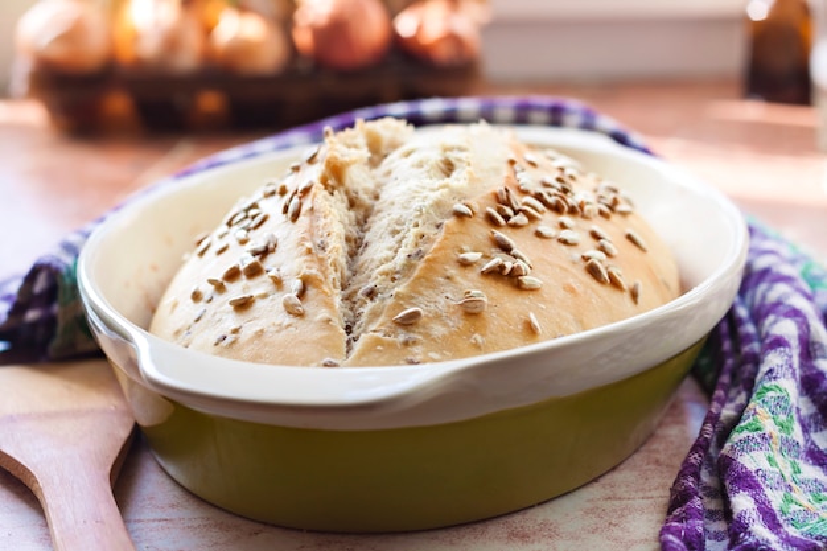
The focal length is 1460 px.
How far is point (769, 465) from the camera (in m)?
0.568
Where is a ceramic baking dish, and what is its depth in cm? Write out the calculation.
Location: (422, 406)
Edges: (126, 390), (696, 353)
Span in the image = √((696 - 126)² + (390 - 353)²) = 571 px
Actual span ≈ 21.6 cm
Depth = focal length × actual span / span in the image = 1460 × 21.6 / 571 = 55.2 cm
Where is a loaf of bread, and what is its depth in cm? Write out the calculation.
Location: (416, 253)
Edges: (171, 284), (650, 229)
Span in the image = √((650 - 171)² + (284 - 229)²) = 482 px
Actual span ≈ 20.2 cm
Depth = focal length × actual span / span in the image = 1460 × 20.2 / 482 = 61.2 cm
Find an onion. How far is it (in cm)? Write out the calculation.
Location: (249, 44)
Edges: (212, 32), (289, 58)
Span in the image = √((289 - 212)² + (58 - 32)²) = 81 px
Actual span ≈ 6.8 cm
Depth = focal length × actual span / span in the image = 1460 × 6.8 / 81 = 122.6 cm
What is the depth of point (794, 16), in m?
1.249
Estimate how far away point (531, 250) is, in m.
0.604
